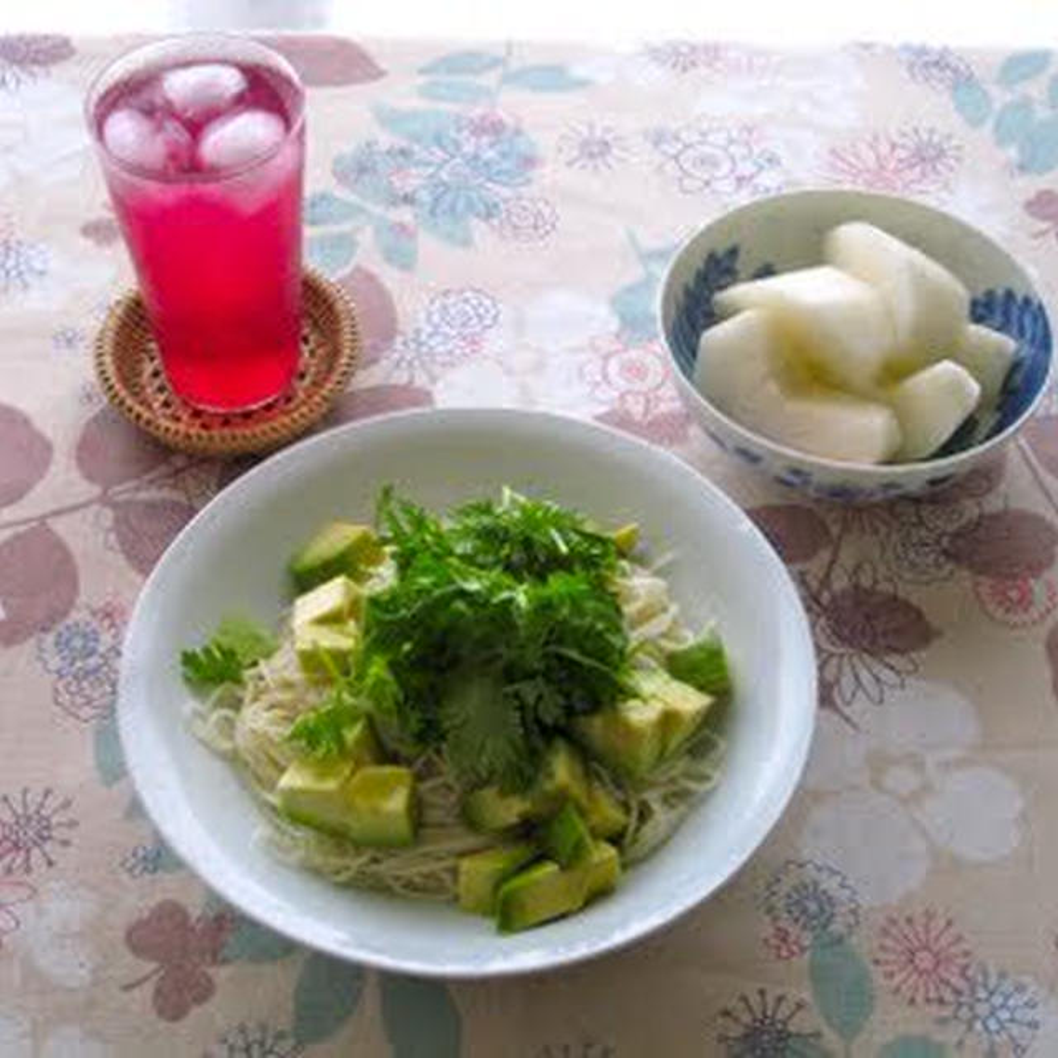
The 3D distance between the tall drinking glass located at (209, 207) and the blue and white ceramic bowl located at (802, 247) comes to 23.7 centimetres.
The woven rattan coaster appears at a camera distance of 84.0 centimetres.
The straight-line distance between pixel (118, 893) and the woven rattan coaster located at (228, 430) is 18.8 centimetres.
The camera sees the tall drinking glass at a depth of 79.9 centimetres.
